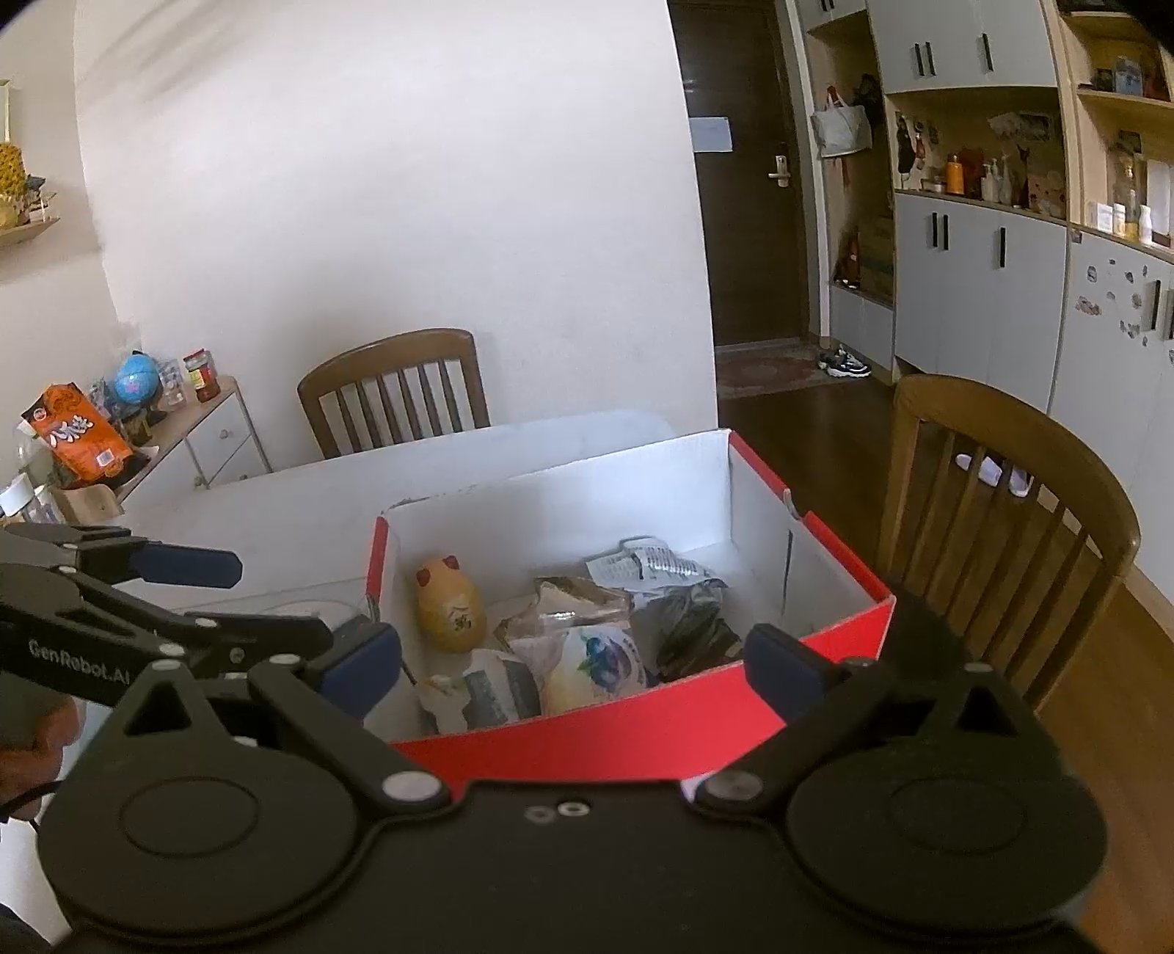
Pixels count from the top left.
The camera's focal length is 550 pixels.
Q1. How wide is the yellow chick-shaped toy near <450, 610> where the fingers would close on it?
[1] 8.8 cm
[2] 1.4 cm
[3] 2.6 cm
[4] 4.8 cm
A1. [4]

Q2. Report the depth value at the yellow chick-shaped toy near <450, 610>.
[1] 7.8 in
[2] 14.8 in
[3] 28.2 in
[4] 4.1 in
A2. [2]

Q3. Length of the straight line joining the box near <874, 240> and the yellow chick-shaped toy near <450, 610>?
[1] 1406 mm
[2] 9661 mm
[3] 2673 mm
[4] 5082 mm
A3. [3]

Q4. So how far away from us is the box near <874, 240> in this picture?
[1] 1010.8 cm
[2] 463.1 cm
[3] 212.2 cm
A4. [3]

